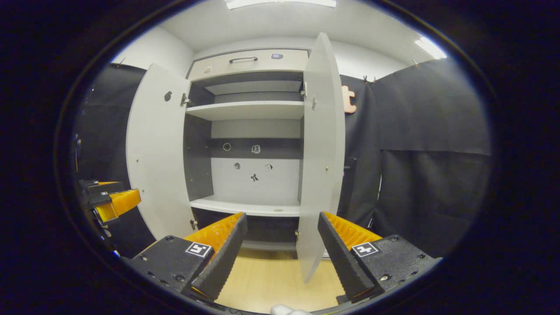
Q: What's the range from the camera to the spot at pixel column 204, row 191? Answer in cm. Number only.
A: 53.4
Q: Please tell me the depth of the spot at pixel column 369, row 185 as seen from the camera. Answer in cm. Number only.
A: 68.7
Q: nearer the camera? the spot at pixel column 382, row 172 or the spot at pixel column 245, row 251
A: spot at pixel column 245, row 251
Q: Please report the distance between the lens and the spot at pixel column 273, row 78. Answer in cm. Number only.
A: 39.9
